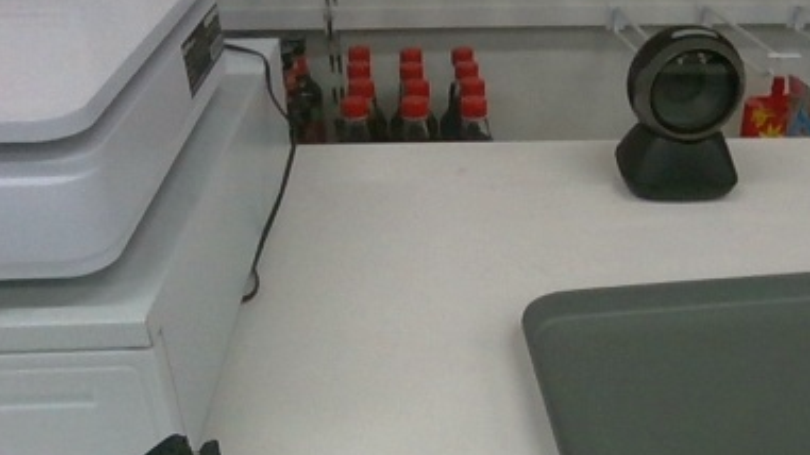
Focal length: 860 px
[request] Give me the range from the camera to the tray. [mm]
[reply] 464
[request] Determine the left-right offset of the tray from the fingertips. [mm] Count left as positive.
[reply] -133
